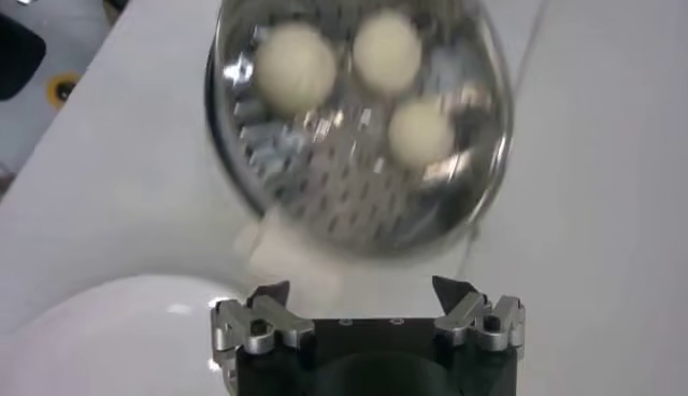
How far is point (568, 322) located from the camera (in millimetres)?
441

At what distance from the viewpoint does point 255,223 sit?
0.323 meters

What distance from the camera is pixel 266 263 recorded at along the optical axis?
27.4cm

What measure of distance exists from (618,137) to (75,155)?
2.250ft

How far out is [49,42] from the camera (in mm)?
788

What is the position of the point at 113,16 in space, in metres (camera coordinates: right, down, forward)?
(-0.589, -0.473, 0.883)

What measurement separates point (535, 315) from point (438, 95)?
31.9 centimetres

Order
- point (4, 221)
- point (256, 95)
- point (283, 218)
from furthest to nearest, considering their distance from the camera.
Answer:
point (4, 221), point (256, 95), point (283, 218)

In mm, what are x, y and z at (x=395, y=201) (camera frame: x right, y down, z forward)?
(52, -3, 384)

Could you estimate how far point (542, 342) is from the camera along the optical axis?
1.482 feet

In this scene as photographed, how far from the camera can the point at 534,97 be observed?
65.1 cm

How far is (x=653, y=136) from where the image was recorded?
45.8cm

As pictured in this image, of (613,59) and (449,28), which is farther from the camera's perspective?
(613,59)

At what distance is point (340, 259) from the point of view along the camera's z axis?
295mm

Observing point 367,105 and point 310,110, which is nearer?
point 310,110

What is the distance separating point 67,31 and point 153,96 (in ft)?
2.032

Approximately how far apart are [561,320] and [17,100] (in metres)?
1.113

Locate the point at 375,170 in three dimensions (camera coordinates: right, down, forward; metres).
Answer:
(0.031, -0.036, 0.377)

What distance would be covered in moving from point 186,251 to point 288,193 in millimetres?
182

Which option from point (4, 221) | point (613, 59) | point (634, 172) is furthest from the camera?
point (613, 59)

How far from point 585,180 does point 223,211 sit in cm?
49.9

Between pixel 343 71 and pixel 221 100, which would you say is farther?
pixel 343 71

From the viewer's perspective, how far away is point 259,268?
0.273 m
